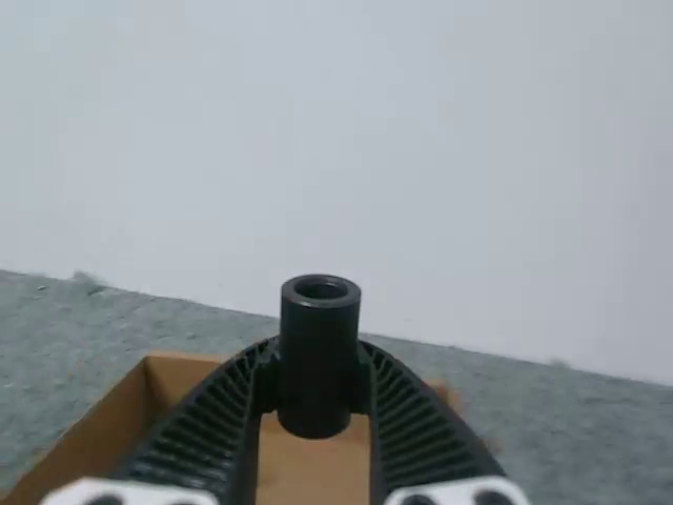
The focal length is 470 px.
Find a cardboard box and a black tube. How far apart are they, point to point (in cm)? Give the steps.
Cardboard box: at (326, 472), depth ≈ 22.9 cm
Black tube: at (319, 304), depth ≈ 10.4 cm
Difference across the image ≈ 9.5 cm
Depth difference = 22.9 - 10.4 = 12.5 cm
Total distance = sqrt(difference across the image^2 + depth difference^2) = sqrt(9.5^2 + 12.5^2) = 15.7 cm
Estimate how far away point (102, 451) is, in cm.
21.4
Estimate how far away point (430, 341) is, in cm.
35.7
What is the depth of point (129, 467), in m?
0.075
